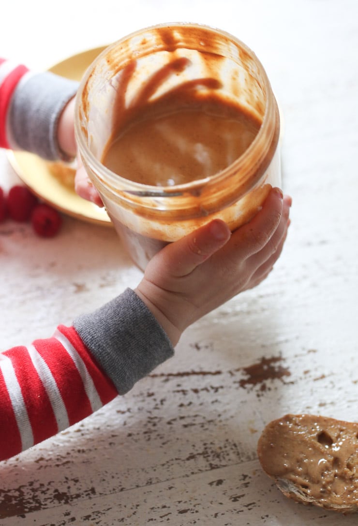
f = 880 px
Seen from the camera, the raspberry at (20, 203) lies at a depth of 46.8 cm.
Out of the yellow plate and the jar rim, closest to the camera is the jar rim.
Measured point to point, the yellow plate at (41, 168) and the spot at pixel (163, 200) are 16.2 cm apart.
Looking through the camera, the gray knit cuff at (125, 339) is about 39.7 cm away.
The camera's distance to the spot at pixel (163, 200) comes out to 34.0 cm.
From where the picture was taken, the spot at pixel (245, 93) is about 38.8 cm away.
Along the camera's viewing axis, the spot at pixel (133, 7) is 55.3 cm out.
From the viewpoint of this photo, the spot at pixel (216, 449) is 40.5 cm away.
